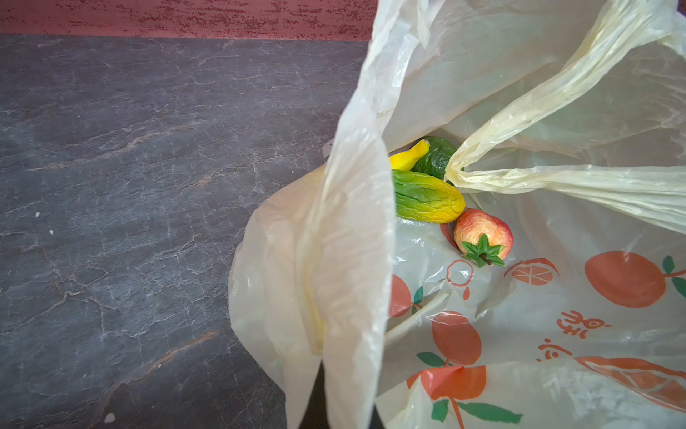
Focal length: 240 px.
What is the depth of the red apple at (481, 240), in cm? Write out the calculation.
Real size ~ 4.8 cm
Endpoints: (473, 260), (492, 216)
Size in pixels = sqrt((492 - 473)**2 + (260 - 216)**2) = 48 px
Distance from the camera = focal length * real size / size in pixels = 240 * 4.8 / 48 = 24.0 cm
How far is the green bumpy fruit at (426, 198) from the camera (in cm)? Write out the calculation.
Real size ~ 4.9 cm
Endpoints: (423, 221), (430, 176)
Size in pixels = sqrt((430 - 423)**2 + (221 - 176)**2) = 46 px
Distance from the camera = focal length * real size / size in pixels = 240 * 4.9 / 46 = 25.6 cm
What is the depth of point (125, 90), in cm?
36.4
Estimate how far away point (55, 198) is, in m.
0.259
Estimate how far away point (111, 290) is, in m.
0.220
